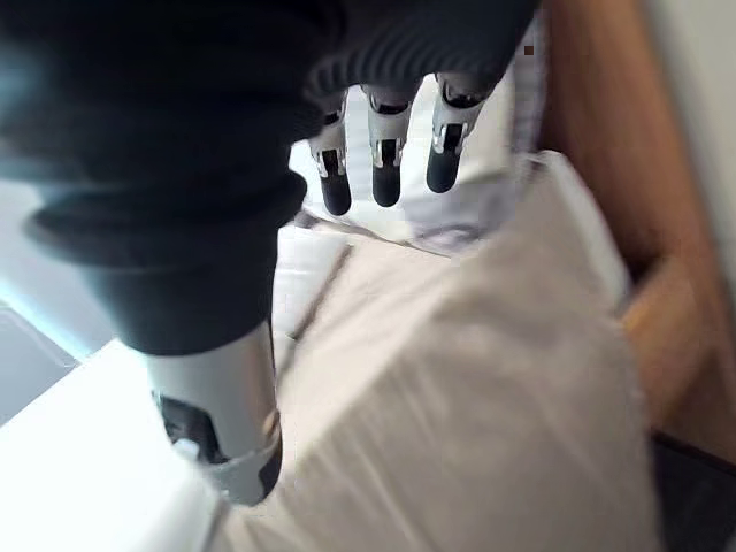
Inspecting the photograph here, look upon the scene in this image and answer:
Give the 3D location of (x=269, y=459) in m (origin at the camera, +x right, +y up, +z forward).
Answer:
(-0.021, -0.043, 0.093)

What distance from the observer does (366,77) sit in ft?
0.244

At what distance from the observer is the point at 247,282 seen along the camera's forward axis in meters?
0.070

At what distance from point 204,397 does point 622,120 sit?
0.527m

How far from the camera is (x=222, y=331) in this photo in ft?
0.236

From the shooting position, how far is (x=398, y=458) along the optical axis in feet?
1.077

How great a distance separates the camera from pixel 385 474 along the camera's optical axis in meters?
0.327

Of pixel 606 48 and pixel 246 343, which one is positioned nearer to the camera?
pixel 246 343

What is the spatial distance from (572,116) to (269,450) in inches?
20.75

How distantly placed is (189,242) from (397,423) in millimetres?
312

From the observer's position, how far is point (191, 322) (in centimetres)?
6.8

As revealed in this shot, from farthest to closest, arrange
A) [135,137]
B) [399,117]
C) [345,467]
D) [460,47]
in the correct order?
[345,467] > [399,117] > [460,47] > [135,137]

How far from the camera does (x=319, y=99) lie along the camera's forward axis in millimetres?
71

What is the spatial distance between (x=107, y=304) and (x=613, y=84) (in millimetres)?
526

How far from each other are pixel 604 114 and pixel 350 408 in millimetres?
441

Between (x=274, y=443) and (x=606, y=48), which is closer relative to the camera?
(x=274, y=443)

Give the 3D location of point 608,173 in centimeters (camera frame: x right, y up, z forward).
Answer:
(32.4, 15.1, 45.6)

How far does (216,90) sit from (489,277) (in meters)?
0.371

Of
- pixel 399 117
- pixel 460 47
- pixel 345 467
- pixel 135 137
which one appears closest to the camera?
pixel 135 137

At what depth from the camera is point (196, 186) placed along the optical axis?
0.055 metres

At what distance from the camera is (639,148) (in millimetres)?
418

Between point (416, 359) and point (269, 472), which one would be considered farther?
point (416, 359)

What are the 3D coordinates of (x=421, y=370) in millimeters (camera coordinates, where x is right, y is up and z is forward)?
(68, -74, 347)
